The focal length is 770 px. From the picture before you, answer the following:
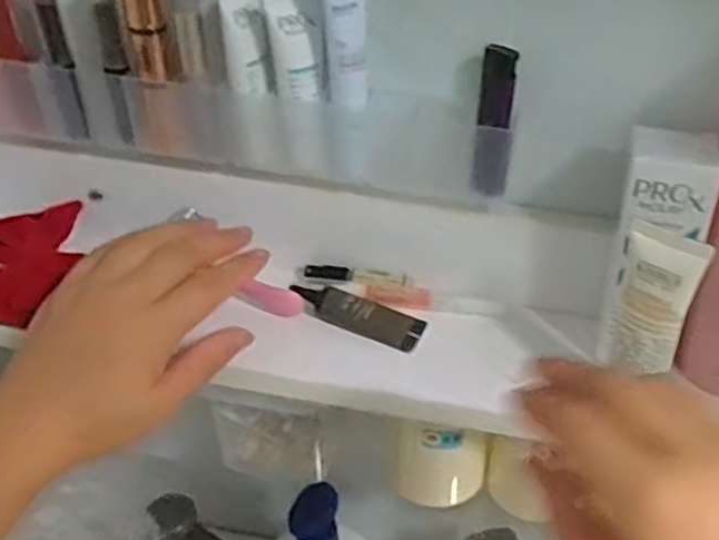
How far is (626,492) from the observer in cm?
20.6

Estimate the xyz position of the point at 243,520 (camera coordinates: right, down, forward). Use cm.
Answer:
(-10.2, 22.3, 68.7)

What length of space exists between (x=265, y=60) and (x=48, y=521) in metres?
0.328

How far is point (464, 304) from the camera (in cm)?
45.4

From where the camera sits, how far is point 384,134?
1.352 ft

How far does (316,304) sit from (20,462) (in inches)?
6.37

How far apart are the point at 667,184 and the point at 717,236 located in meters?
0.036

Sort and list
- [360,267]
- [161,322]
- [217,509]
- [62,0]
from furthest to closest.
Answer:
[217,509] → [360,267] → [62,0] → [161,322]

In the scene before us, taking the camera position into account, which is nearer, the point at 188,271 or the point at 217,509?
the point at 188,271

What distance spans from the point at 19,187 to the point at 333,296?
23.7 centimetres

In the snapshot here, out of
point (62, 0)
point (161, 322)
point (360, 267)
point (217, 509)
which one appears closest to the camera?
point (161, 322)

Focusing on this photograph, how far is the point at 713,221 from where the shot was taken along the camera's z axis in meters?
0.346

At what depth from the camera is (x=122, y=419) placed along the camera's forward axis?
1.222 ft

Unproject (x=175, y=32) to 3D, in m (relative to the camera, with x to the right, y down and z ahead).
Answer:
(-0.091, -0.118, 0.405)

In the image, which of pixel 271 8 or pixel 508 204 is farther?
pixel 508 204

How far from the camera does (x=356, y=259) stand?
0.469 metres

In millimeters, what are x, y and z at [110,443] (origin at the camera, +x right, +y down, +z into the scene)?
(-117, 83, 376)

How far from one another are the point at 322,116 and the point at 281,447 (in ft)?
0.677

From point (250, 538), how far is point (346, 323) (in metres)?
0.348

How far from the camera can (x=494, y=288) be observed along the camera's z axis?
445mm

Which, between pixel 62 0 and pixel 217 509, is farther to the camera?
pixel 217 509

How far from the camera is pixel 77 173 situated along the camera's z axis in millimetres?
557

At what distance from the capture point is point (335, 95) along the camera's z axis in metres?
0.403
